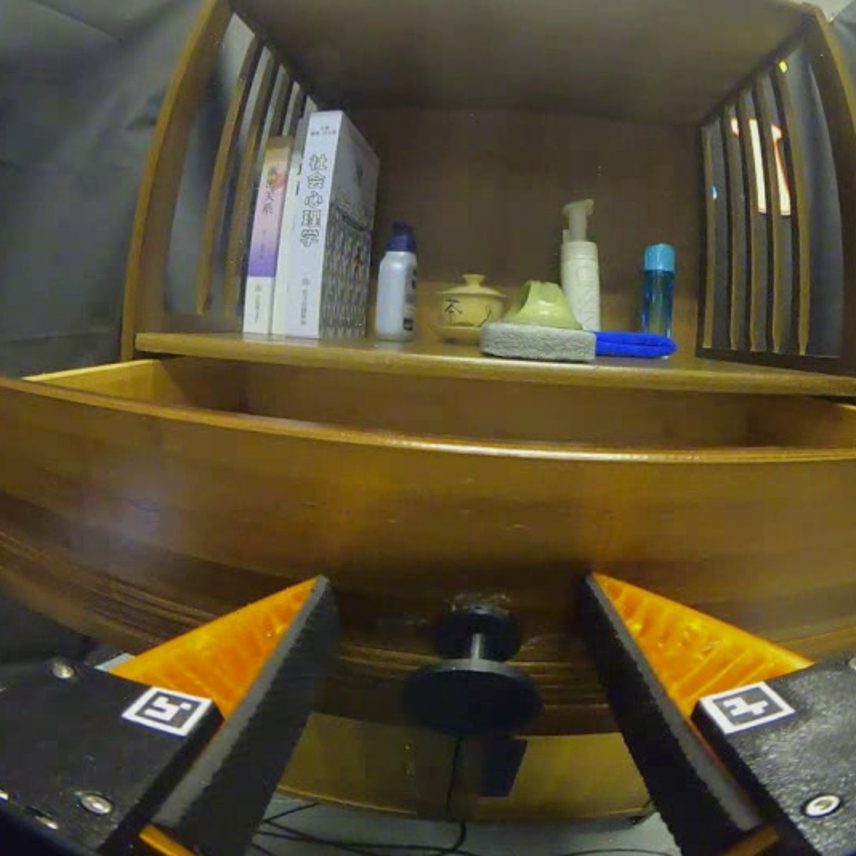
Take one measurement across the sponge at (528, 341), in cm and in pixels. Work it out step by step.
True span ~ 7.6 cm
Edges: (479, 337), (596, 348)
Span in pixels = sqrt((596 - 479)**2 + (348 - 337)**2) = 118 px
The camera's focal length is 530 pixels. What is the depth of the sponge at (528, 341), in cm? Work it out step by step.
Distance = focal length * true span / span in pixels = 530 * 7.6 / 118 = 34.1 cm
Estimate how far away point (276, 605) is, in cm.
12.4
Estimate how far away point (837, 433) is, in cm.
28.8
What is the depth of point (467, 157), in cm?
65.2
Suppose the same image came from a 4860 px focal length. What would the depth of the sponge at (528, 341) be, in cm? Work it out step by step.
Distance = focal length * true span / span in pixels = 4860 * 7.6 / 118 = 313.0 cm
